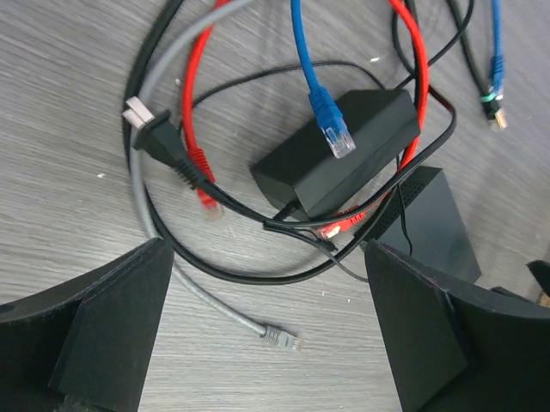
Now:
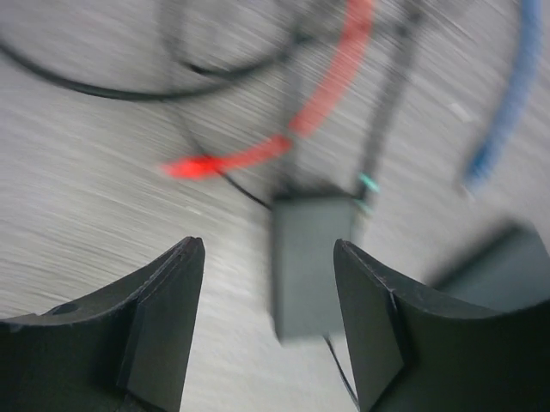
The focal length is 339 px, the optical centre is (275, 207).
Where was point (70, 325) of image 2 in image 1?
on the gripper
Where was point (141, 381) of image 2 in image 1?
on the gripper
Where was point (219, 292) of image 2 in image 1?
hidden
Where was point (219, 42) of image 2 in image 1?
out of view
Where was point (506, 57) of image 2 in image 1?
out of view
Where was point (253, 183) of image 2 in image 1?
hidden
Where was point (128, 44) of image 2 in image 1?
out of view
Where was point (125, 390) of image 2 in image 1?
on the gripper
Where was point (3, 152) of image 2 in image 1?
out of view
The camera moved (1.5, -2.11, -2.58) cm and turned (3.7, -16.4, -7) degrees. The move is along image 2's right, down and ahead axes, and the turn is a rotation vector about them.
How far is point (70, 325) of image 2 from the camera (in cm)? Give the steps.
Match in image 1: it moves with the camera, so can't triangulate
Estimated depth ≈ 5.3 cm
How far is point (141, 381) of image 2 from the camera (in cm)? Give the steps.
Match in image 1: it moves with the camera, so can't triangulate
Estimated depth ≈ 7.9 cm
